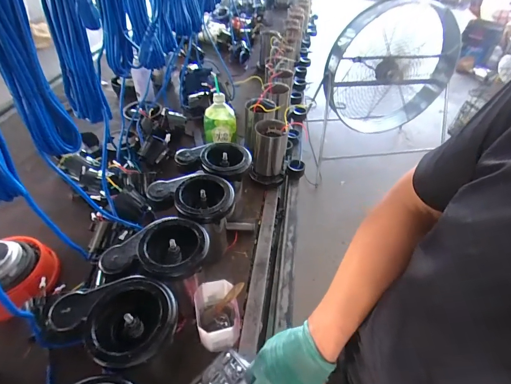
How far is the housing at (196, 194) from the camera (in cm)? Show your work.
Endpoints: (152, 182), (232, 212)
Physical size ≈ 17.2 cm
Size in pixels = √((232 − 152)² + (212 − 182)²) = 85 px
Focal length ≈ 290 px
Distance from the camera = focal length × physical size ÷ size in pixels = 290 × 17.2 ÷ 85 = 58.7 cm
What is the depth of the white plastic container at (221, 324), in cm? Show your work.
Endpoints: (211, 281), (223, 351)
Physical size ≈ 13.0 cm
Size in pixels = √((223 − 211)² + (351 − 281)²) = 71 px
Distance from the camera = focal length × physical size ÷ size in pixels = 290 × 13.0 ÷ 71 = 53.1 cm
